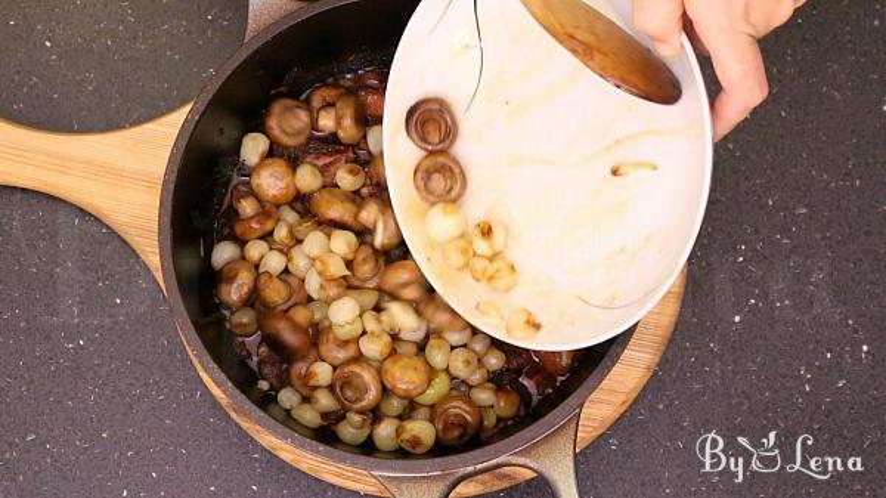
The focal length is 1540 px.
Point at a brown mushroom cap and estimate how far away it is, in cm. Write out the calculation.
Location: (337, 209)
Opposite edges: (312, 195), (362, 225)
Size in pixels = √((362 - 312)² + (225 - 195)²) = 58 px
Actual size ≈ 3.3 cm
Depth = focal length × actual size / size in pixels = 1540 × 3.3 / 58 = 87.6 cm
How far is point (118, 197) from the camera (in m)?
0.90
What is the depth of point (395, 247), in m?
0.88
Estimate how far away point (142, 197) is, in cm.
89.2
